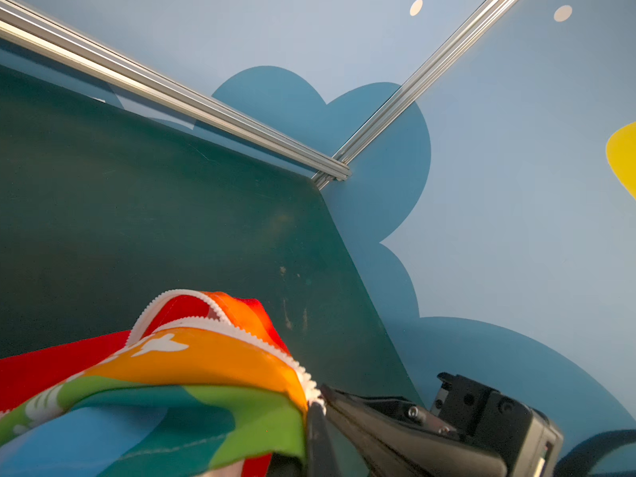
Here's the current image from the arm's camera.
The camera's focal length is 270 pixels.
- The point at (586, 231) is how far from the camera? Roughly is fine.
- I'd estimate 523 mm.
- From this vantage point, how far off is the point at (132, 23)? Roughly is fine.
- It's roughly 349 mm from the lens.
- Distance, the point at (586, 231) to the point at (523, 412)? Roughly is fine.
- approx 545 mm
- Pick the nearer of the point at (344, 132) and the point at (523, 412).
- That would be the point at (523, 412).
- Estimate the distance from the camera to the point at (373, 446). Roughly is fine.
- Roughly 83 mm from the viewpoint.
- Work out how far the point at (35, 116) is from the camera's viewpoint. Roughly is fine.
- It's 313 mm away.
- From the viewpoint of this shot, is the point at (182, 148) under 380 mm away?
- no
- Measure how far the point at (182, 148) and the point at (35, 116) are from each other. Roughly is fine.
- approx 187 mm
